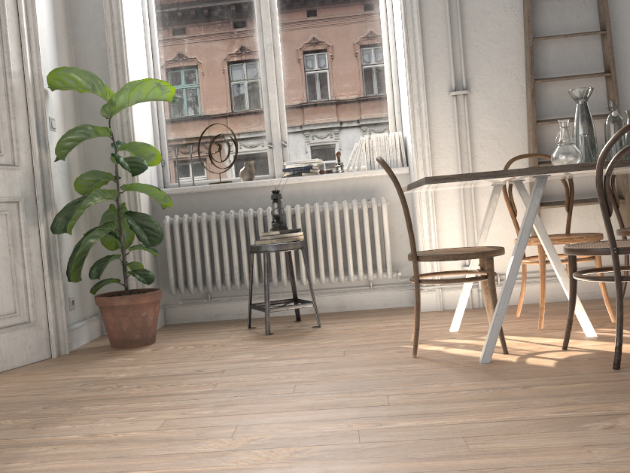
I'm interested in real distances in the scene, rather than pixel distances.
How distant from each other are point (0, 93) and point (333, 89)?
224 centimetres

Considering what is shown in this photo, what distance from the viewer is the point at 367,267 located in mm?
4408

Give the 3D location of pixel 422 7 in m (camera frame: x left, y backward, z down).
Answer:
(-0.68, -4.25, -1.44)

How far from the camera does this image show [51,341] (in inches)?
145

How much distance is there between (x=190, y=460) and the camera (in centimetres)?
189

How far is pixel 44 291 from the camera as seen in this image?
12.0 ft

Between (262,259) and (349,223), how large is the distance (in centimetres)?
65

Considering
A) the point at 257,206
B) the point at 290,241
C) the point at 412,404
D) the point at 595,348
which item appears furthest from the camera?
the point at 257,206

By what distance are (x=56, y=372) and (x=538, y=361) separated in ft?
7.43

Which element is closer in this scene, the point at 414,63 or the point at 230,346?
the point at 230,346

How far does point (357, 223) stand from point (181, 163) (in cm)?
140

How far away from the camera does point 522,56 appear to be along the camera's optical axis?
13.9 ft

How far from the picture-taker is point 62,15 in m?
4.21

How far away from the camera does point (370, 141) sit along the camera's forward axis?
14.9ft

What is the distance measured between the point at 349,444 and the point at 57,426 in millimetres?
1089

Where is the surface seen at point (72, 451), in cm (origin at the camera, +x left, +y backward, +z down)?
(75, -204, 67)

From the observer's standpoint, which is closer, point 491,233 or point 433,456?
point 433,456

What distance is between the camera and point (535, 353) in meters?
2.89

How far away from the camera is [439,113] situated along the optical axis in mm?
4261

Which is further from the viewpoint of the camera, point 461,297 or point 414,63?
point 414,63

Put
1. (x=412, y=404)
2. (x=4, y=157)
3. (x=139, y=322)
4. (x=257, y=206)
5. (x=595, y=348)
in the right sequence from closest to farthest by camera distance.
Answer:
(x=412, y=404) → (x=595, y=348) → (x=4, y=157) → (x=139, y=322) → (x=257, y=206)

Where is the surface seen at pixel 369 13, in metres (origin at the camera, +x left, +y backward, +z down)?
(-0.38, -4.76, -1.58)

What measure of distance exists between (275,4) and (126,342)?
2593 millimetres
